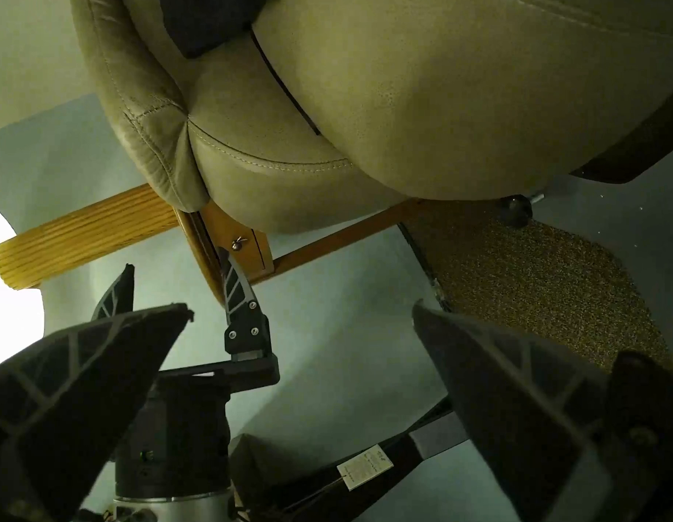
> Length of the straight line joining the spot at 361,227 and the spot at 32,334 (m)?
~0.881 metres
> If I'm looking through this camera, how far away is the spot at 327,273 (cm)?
~116.1 centimetres
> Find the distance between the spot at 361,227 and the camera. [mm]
~840 millimetres
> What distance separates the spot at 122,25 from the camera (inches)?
~11.1 inches
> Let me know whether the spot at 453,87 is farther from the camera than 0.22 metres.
No
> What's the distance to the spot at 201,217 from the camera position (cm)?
~58.9 centimetres
